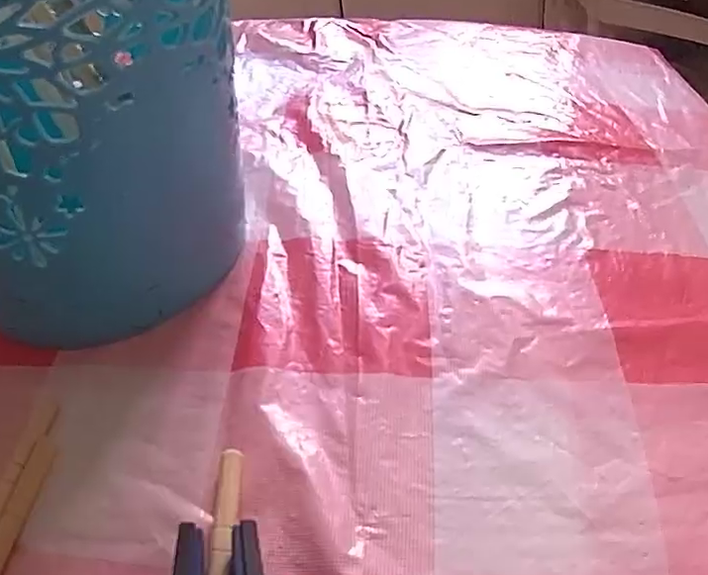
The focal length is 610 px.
Point (166,179) sits 148 mm from the camera.
distance from point (374,79) to point (346,335) is roughly 170 mm
From the camera's viewpoint, the closer of point (528,179) and point (374,79) is point (528,179).
